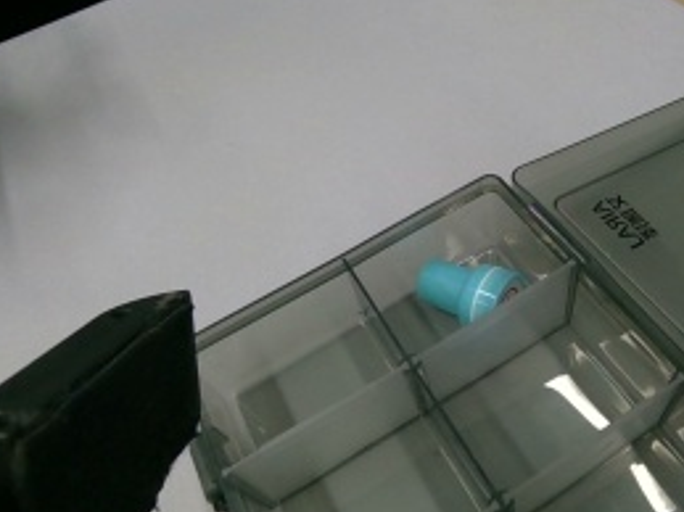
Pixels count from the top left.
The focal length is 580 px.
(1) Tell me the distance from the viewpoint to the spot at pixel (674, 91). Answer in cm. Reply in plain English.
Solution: The spot at pixel (674, 91) lies at roughly 26 centimetres from the camera.
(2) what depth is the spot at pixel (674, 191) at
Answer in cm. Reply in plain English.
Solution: Relative to the camera, the spot at pixel (674, 191) sits at a depth of 22 centimetres.
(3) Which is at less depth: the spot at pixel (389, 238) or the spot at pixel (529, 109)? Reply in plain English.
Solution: Out of the spot at pixel (389, 238) and the spot at pixel (529, 109), closest to the camera is the spot at pixel (389, 238).
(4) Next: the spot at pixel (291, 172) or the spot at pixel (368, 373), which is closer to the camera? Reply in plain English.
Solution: Of the spot at pixel (291, 172) and the spot at pixel (368, 373), the lower depth value goes to the spot at pixel (368, 373).
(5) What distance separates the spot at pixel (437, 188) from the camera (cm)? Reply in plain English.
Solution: The depth of the spot at pixel (437, 188) is 27 centimetres.
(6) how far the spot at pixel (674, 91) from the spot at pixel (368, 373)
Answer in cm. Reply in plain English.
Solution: Taking depth into account, the spot at pixel (674, 91) and the spot at pixel (368, 373) are 20 centimetres apart.
